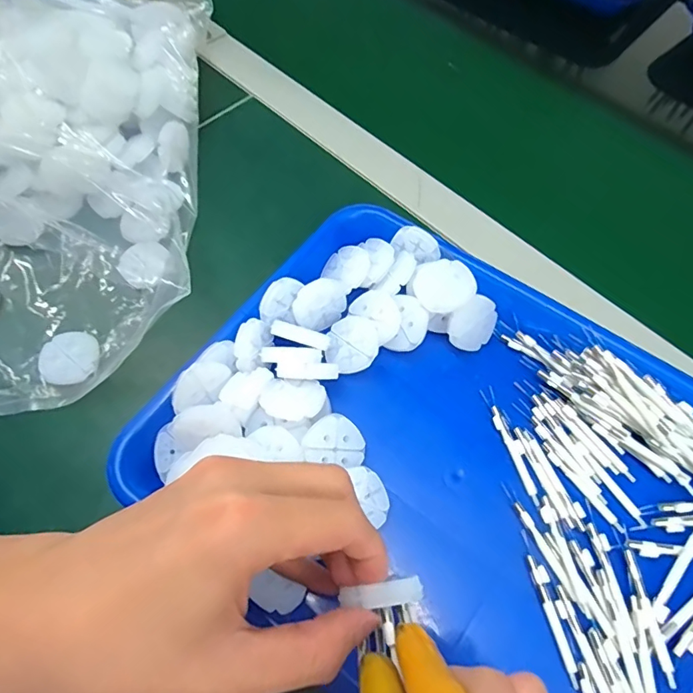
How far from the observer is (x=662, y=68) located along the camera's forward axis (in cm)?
52.1

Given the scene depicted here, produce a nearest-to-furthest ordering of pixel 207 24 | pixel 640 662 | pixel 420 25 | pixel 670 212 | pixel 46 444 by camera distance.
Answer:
pixel 640 662 → pixel 46 444 → pixel 207 24 → pixel 420 25 → pixel 670 212

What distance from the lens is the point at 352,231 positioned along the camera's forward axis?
0.340 meters

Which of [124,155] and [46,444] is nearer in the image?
[46,444]

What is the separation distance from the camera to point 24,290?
35.1 centimetres

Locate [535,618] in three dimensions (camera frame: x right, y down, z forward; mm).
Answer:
(96, 138, 250)

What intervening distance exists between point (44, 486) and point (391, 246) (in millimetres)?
265

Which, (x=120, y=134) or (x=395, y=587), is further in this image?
(x=120, y=134)

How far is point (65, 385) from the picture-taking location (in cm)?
31.4

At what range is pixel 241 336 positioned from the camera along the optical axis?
0.953 ft

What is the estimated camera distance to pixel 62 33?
370 mm

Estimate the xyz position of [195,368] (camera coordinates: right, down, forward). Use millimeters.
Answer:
(-83, 12, 271)

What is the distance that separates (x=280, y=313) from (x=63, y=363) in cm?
14.5

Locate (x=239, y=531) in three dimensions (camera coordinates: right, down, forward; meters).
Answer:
(-0.035, 0.060, 0.160)

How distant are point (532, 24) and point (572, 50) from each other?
0.057 meters

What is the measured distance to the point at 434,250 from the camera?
0.322 metres

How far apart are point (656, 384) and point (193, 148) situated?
37.4cm

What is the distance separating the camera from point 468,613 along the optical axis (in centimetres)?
25.4

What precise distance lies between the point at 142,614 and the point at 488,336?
242mm

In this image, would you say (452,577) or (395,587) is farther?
(452,577)

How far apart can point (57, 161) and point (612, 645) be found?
460 mm

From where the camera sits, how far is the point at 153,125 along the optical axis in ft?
1.245

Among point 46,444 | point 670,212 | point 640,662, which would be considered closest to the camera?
point 640,662
